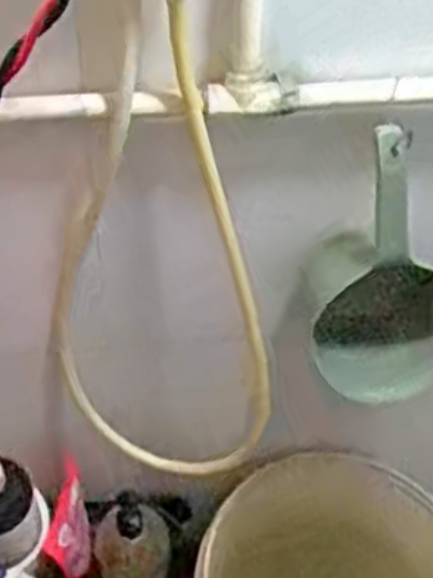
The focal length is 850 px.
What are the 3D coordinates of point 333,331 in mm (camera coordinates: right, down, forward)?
(103, 35, 777)

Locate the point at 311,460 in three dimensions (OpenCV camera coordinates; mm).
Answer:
(114, 206, 1093)

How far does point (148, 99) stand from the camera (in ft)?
2.077

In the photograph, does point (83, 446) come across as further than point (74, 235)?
Yes

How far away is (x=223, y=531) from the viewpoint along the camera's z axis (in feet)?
3.552

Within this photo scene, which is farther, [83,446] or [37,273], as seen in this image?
[83,446]

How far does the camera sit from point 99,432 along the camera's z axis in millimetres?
952

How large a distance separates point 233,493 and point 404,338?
357 millimetres

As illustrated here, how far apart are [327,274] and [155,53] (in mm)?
256

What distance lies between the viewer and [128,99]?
24.95 inches

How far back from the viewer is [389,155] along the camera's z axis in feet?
2.183

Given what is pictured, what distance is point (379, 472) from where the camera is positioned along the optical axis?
110.8 cm

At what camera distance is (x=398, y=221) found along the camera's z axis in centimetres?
70.6

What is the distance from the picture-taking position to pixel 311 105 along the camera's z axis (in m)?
0.667

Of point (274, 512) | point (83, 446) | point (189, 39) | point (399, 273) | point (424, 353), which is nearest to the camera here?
point (189, 39)

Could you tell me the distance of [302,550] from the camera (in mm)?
1120

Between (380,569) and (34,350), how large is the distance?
0.541m

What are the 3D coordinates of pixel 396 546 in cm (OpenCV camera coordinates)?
(21.9, 31.2, 112.9)

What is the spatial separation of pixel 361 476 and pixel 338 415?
0.095m

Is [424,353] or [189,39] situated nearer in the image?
[189,39]

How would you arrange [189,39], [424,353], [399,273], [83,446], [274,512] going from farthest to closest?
[274,512], [83,446], [424,353], [399,273], [189,39]

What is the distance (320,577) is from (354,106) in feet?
2.207

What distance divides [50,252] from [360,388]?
0.316 metres
